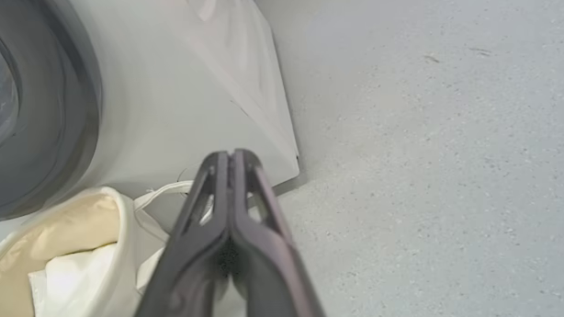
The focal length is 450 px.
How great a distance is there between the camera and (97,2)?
0.431 m

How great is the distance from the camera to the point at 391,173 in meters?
0.633

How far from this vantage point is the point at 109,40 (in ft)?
1.528

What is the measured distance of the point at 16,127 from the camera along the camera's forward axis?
20.56 inches

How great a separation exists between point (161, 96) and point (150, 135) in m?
0.068

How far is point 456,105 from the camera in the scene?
2.117 ft

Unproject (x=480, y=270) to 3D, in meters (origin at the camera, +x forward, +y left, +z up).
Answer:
(0.512, -0.204, -0.115)

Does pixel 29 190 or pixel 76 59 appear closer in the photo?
pixel 76 59

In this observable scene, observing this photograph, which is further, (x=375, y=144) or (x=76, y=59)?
(x=375, y=144)

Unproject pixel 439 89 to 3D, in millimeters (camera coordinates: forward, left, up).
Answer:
(675, -225, 100)

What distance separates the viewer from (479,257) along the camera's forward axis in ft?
1.705

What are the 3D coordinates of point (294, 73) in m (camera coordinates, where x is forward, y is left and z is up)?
(0.872, -0.022, 0.164)

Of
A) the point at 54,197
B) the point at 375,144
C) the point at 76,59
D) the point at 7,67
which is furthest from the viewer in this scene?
the point at 375,144

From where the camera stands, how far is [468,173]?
0.580m

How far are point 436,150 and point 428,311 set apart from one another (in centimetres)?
20.5

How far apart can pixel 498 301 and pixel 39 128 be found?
0.530m

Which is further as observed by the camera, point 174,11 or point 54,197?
point 54,197

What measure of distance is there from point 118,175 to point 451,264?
431 mm

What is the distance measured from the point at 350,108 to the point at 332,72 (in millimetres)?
107

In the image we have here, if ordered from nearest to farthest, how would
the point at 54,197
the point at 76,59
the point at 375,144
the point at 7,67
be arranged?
the point at 76,59
the point at 7,67
the point at 54,197
the point at 375,144

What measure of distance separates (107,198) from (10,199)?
129mm

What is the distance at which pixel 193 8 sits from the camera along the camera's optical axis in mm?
540

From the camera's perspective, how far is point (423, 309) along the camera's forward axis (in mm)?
519
